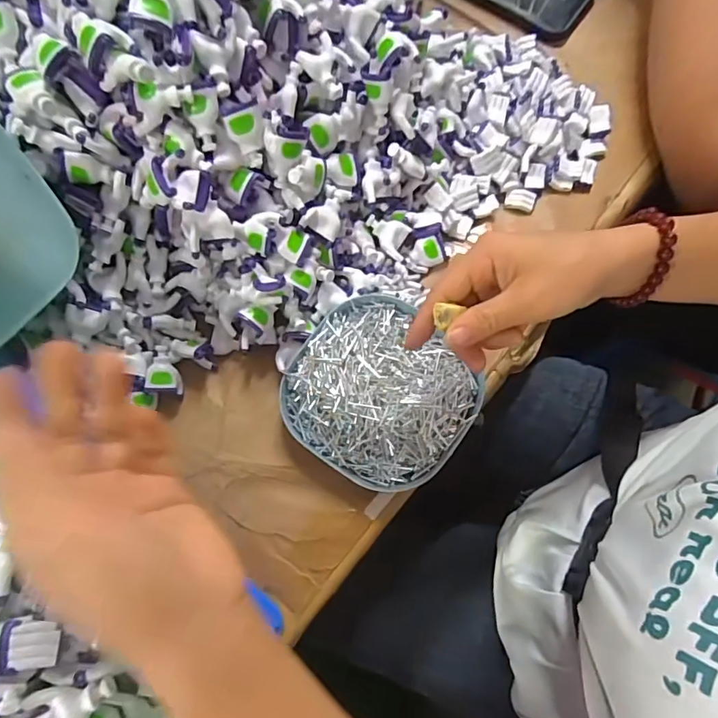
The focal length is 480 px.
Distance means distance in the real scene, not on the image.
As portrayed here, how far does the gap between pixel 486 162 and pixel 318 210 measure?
17.0 cm

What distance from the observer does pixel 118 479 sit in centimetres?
19.5

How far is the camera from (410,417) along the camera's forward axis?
368mm

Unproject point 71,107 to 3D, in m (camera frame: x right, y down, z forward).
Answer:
(-0.195, -0.167, 0.335)

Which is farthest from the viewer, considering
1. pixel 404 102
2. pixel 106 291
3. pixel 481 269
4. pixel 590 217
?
pixel 590 217

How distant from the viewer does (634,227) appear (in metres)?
0.307

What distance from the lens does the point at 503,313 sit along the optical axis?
0.293m

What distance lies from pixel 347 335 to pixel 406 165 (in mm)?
154

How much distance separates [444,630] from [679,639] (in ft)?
0.965

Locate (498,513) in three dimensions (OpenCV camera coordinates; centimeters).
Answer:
(15.5, 17.7, 54.0)

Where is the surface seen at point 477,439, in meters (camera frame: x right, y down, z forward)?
(0.112, 0.080, 0.470)

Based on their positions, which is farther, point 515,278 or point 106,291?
point 106,291

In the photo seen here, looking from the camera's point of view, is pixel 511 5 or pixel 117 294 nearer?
pixel 117 294

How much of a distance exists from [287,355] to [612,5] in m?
0.494

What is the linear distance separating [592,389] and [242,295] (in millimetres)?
351

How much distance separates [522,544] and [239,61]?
42.8 centimetres

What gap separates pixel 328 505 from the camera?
38.2cm

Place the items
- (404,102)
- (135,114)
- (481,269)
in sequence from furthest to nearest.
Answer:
(404,102) > (135,114) > (481,269)

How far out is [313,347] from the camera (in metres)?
0.388

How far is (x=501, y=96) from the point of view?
0.474 m

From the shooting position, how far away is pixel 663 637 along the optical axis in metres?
0.194

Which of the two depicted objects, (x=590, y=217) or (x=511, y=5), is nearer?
(x=590, y=217)

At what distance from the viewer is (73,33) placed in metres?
0.322
